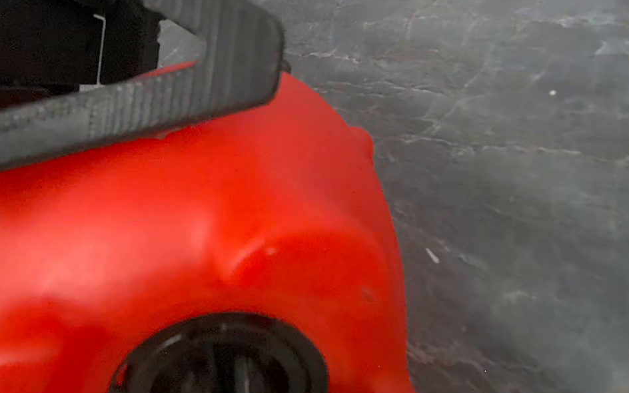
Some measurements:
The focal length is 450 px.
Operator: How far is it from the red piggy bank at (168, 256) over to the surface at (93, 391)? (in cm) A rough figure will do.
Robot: 3 cm
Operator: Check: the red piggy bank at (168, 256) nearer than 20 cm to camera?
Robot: yep
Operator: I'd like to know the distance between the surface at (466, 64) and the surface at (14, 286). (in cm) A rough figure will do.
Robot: 18 cm
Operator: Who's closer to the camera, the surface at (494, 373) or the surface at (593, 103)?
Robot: the surface at (494, 373)
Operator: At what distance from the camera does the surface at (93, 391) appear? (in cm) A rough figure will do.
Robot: 8 cm
